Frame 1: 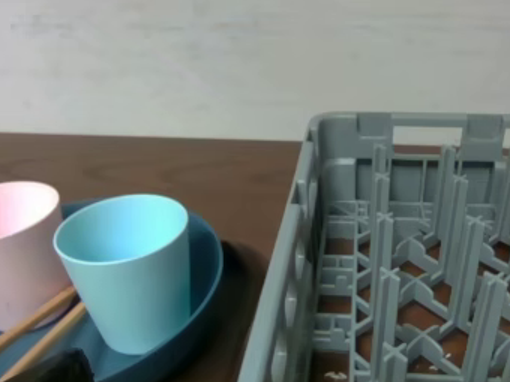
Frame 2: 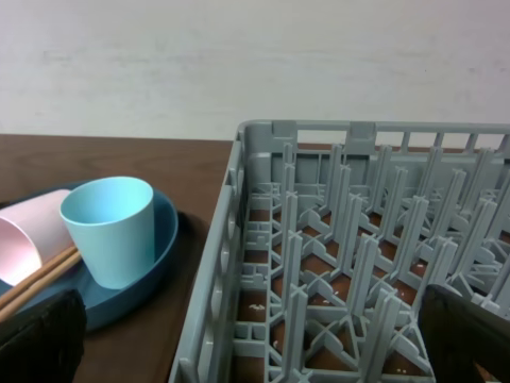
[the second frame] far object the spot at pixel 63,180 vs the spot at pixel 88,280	The spot at pixel 63,180.
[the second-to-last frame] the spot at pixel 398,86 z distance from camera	0.562 m.
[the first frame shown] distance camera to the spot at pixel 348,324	0.307 m.
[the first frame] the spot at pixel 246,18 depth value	0.566 m.
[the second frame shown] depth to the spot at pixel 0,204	0.435 m.
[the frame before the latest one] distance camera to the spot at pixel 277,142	0.618 m.
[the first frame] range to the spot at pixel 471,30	0.515 m.
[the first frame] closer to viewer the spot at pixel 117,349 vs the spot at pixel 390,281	The spot at pixel 390,281.
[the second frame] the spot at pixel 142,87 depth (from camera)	0.582 m.
